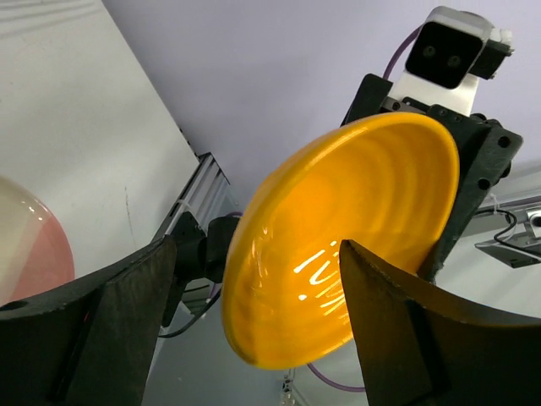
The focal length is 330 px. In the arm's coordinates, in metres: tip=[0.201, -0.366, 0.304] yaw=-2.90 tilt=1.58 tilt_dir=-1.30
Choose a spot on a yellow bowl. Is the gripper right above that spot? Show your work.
Yellow bowl: at (374, 183)
Spot straight below the gripper: (256, 244)
Error right in the picture ≈ 0.021 m
Error up in the picture ≈ 0.035 m
Picture right, in the arm's axes = (cos(yaw), sin(yaw)) = (cos(-2.90), sin(-2.90)) = (-0.971, -0.239)
Picture up, in the arm's axes = (-sin(yaw), cos(yaw)) = (0.239, -0.971)
Move = error right × picture right + error up × picture up = 0.021 × (-0.971, -0.239) + 0.035 × (0.239, -0.971) = (-0.012, -0.039) m
Target = tip + move = (0.201, -0.366) + (-0.012, -0.039) = (0.189, -0.405) m
Distance to move = √((-0.012)² + (-0.039)²) = 0.041 m
Lined up (within 0.02 m)? 0.041 ≥ 0.02, so no
